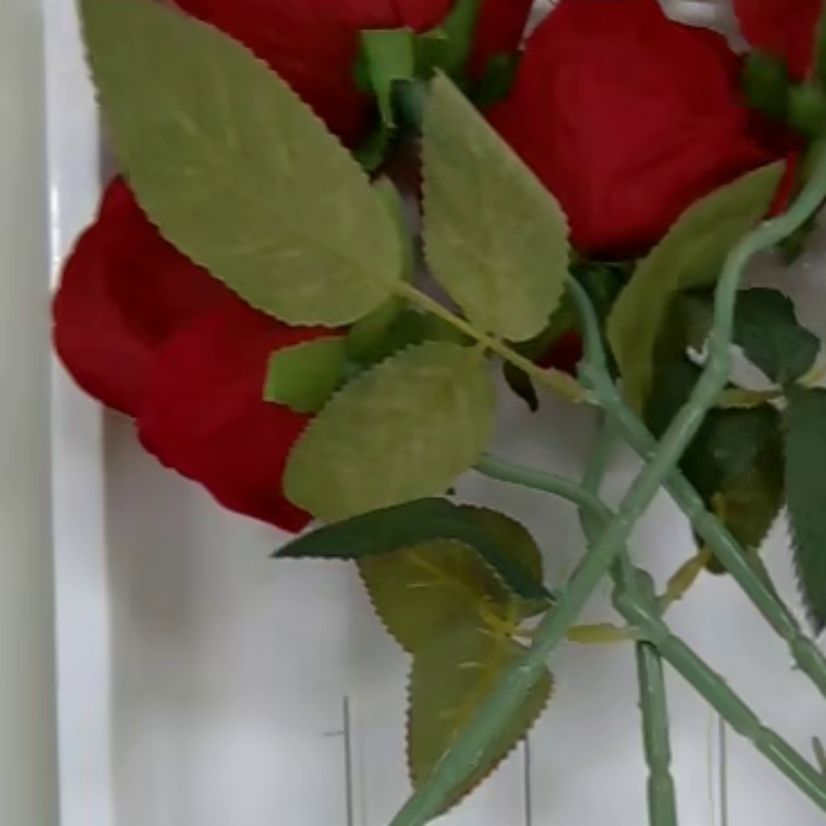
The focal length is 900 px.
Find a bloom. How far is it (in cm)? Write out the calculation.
Location: (624, 122)
Edges: (558, 5), (690, 202)
Apparent span = √((690 − 558)² + (202 − 5)²) = 237 px
Real span ≈ 5.2 cm
Depth = focal length × real span ÷ apparent span = 900 × 5.2 ÷ 237 = 19.7 cm
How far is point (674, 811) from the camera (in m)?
0.267
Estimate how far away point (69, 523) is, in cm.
21.3
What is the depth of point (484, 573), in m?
0.218
